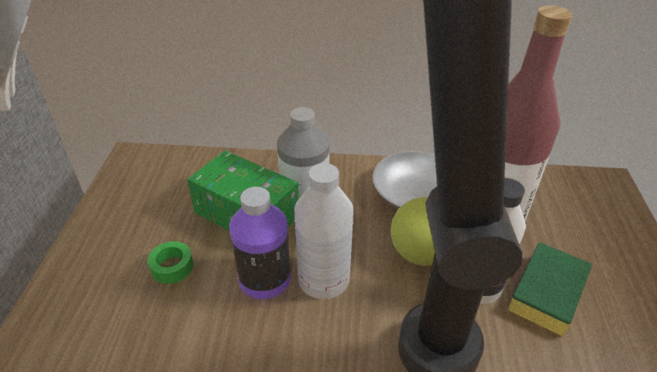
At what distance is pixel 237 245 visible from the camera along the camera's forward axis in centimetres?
55.1

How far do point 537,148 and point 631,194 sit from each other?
30.3cm

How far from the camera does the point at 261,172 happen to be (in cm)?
67.4

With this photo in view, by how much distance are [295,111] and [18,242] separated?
45.7 centimetres

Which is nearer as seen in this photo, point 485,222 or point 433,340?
point 485,222

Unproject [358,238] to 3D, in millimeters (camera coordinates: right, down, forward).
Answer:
(39, 68, 673)

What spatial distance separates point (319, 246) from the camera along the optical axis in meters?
0.541

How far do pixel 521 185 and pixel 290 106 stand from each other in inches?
68.98

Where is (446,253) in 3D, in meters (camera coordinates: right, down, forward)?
(0.090, 0.051, 0.393)

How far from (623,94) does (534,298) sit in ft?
6.876

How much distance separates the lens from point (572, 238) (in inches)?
26.59

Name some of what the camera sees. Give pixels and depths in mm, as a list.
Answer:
- bottle [324, 235]: 529 mm
- box [228, 184]: 656 mm
- sponge [550, 288]: 579 mm

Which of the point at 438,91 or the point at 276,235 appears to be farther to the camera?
the point at 276,235

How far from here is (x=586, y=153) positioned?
1.976 metres

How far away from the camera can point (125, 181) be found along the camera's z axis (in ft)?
2.468

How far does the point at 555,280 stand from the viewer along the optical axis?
587 mm

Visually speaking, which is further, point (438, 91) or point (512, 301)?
point (512, 301)

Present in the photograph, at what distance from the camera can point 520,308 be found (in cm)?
57.7
